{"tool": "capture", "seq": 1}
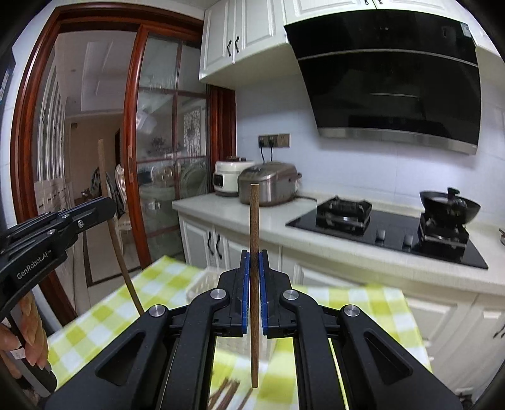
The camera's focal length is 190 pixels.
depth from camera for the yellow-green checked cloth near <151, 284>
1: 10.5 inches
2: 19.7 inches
2: 19.7 inches
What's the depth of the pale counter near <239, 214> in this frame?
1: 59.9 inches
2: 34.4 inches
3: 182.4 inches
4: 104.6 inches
2: 34.4 inches
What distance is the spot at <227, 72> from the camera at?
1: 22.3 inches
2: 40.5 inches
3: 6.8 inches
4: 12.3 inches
2: 40.5 inches
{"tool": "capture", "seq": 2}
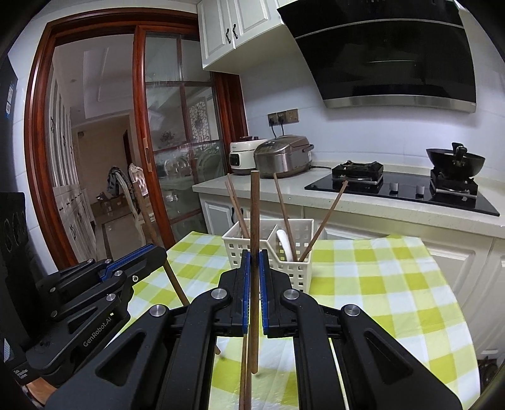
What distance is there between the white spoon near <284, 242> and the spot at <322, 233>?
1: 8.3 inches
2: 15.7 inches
2: 15.7 inches
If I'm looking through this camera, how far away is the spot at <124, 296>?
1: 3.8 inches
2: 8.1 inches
1: 3.8 inches
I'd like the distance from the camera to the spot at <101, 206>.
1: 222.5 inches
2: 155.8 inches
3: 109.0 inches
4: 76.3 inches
2: 155.8 inches
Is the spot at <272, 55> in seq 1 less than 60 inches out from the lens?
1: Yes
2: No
1: Yes
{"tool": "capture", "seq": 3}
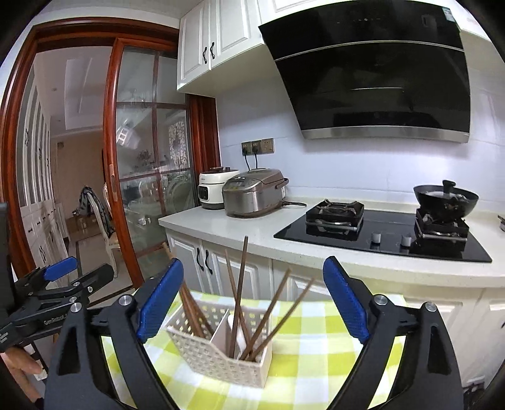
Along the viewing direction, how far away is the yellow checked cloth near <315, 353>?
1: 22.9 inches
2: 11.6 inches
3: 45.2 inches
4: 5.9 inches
2: 11.6 inches
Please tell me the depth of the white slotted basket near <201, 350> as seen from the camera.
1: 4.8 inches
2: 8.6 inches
2: 8.6 inches
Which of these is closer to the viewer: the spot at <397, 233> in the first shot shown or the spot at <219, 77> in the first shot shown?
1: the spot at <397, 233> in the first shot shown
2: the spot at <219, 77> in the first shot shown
1: the spot at <397, 233> in the first shot shown
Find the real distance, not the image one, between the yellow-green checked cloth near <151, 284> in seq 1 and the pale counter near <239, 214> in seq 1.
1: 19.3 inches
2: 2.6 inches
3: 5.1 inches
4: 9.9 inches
1: 19.3 inches
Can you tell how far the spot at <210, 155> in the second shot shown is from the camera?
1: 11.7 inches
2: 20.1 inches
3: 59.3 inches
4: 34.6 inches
3: 59.3 inches
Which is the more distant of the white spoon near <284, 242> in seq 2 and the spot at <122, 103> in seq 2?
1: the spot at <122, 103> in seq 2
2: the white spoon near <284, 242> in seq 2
1: the spot at <122, 103> in seq 2
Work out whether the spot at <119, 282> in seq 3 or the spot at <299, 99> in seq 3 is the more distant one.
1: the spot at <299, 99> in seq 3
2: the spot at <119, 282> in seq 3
2: the spot at <119, 282> in seq 3
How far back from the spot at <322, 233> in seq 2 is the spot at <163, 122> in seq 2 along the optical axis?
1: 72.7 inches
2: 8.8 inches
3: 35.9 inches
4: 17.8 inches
4: 17.8 inches
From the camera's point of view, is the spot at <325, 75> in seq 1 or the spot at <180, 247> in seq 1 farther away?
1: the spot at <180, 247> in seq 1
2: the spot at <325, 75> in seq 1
1: the spot at <180, 247> in seq 1
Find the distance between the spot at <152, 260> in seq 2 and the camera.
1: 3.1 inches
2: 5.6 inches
2: 5.6 inches
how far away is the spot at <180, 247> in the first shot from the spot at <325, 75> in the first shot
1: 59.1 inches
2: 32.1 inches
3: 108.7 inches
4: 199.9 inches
1: 59.1 inches
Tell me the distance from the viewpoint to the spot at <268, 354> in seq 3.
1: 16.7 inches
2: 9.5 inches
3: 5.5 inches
2: 9.5 inches
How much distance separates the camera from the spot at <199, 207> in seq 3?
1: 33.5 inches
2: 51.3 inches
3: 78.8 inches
2: 51.3 inches
